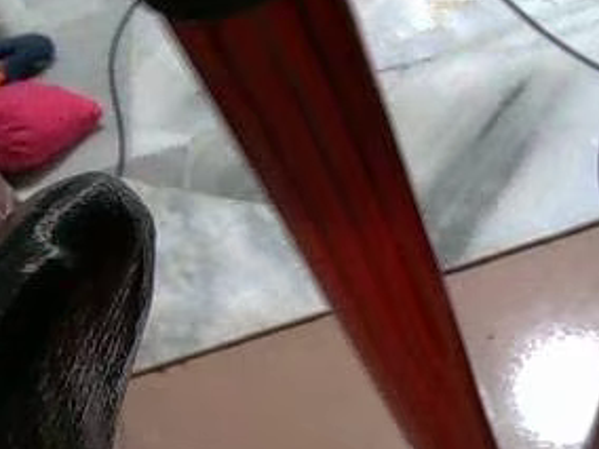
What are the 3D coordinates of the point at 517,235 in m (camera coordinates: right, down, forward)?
(0.246, 0.011, 0.942)

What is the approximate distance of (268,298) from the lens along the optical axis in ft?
3.212

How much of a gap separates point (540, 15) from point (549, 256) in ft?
1.221

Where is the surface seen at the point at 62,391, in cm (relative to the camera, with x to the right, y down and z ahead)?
(-2.0, 1.4, 7.6)

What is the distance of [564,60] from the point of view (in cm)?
105.8

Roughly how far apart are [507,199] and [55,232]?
0.928 metres

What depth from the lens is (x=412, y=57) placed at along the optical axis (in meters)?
1.124

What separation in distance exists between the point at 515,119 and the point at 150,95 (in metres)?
0.506

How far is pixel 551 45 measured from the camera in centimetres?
107.6

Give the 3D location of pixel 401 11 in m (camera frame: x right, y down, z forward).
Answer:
(0.145, -0.300, 1.177)

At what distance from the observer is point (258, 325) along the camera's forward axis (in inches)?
37.97

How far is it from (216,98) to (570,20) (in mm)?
1095

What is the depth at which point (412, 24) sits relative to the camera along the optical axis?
1158 millimetres

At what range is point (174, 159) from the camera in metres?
1.126

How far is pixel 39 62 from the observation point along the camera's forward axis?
126.3 cm

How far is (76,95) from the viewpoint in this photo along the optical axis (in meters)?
1.181
